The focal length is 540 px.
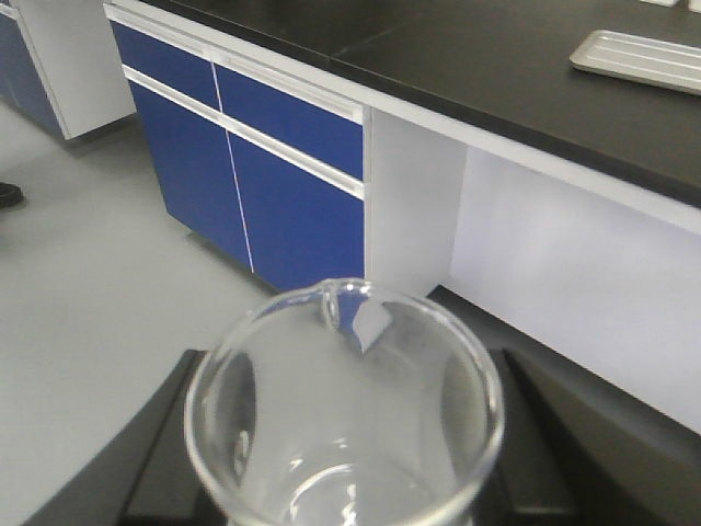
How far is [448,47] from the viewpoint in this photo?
0.849 metres

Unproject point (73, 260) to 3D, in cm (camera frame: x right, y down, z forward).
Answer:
(-82.0, 4.5, 162.8)

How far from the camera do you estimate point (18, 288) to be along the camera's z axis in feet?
5.078

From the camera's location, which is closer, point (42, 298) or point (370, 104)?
point (370, 104)

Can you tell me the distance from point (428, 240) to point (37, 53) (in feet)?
4.782

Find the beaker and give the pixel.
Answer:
(344, 385)

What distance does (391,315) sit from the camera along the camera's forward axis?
0.123 meters

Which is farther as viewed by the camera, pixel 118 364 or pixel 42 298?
pixel 42 298

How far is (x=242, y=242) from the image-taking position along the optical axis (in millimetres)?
1416

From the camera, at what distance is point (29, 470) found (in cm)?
111.5

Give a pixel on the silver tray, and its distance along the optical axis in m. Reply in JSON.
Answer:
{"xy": [642, 56], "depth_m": 0.790}

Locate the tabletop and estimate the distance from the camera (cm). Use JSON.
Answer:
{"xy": [460, 54], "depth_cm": 82.5}

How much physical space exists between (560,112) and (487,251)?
2.177 ft

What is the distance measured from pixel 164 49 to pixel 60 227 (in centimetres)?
86.4

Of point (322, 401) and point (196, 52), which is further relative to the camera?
point (196, 52)

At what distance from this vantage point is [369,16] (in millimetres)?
965

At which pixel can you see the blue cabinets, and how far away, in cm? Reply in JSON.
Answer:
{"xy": [291, 214], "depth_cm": 117.1}

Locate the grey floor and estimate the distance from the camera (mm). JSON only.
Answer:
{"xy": [88, 274], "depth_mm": 1578}

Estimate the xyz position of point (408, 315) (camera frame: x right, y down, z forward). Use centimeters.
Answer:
(1.3, 1.5, 12.0)

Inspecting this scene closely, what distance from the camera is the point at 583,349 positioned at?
1.253 m

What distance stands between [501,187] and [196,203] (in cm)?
80.4

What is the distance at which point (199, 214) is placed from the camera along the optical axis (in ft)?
4.960
